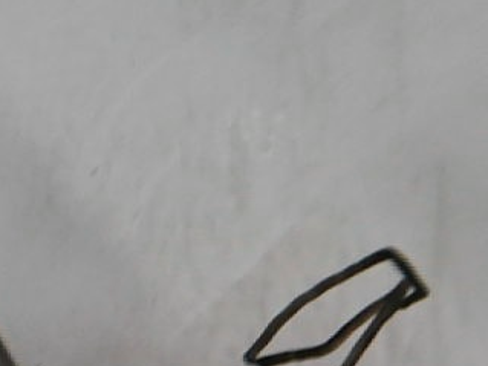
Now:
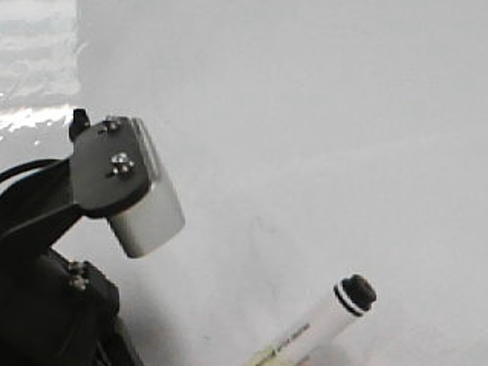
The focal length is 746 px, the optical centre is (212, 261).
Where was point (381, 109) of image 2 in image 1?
out of view
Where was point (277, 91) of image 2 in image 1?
out of view
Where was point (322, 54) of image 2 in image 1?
out of view
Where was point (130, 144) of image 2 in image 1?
out of view
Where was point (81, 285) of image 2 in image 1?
out of view
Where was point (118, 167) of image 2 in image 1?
out of view
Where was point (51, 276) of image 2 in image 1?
out of view
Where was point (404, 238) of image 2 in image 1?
out of view
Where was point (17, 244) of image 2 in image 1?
out of view
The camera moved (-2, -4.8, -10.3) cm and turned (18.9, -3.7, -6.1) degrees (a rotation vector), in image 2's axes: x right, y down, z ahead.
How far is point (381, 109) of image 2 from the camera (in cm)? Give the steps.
Same point in image 1: out of view, so can't triangulate
Depth ~ 38.6 cm
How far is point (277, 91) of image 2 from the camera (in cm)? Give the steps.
Same point in image 1: out of view, so can't triangulate
Depth ~ 43.1 cm
